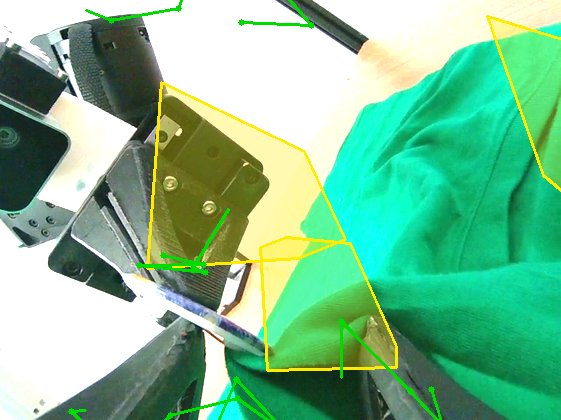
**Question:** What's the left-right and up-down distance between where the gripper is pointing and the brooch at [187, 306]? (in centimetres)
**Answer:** left: 2.4cm, up: 1.2cm

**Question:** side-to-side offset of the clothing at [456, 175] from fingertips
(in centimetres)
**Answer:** right: 9.9cm

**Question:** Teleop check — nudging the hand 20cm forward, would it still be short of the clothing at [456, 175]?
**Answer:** no

